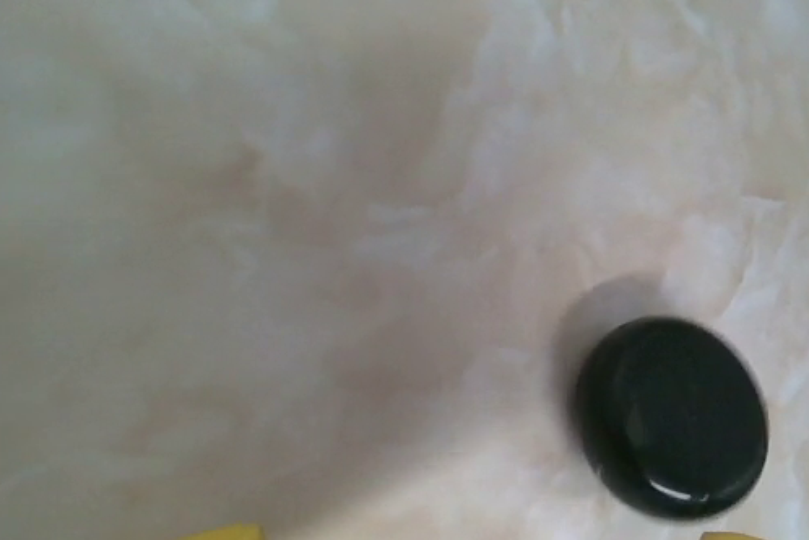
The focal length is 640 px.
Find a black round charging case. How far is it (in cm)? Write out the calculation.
Location: (673, 415)
Endpoints: (640, 319), (702, 518)
Span in the image = √((702 - 640)² + (518 - 319)²) = 208 px
Real span ≈ 4.7 cm
Distance from the camera = focal length × real span / span in the image = 640 × 4.7 / 208 = 14.5 cm
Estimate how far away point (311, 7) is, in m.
0.126
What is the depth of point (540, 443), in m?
0.152
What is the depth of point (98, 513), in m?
0.103
